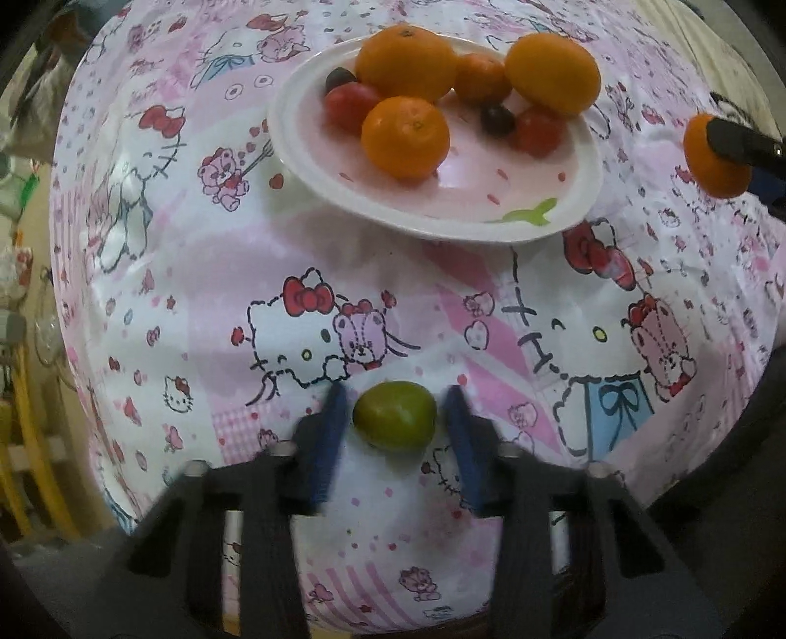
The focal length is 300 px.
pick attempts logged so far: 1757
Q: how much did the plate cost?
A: I can't tell the plate's price from a photo.
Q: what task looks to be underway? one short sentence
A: Grippers seem to be picking up fruit, perhaps to move it to or from the plate.
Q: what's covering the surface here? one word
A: Tablecloth
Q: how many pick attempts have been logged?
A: 1757 pick attempts
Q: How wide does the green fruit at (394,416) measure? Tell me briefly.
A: It's about 1.2in across.
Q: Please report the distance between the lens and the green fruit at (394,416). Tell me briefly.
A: Roughly 4.1in.
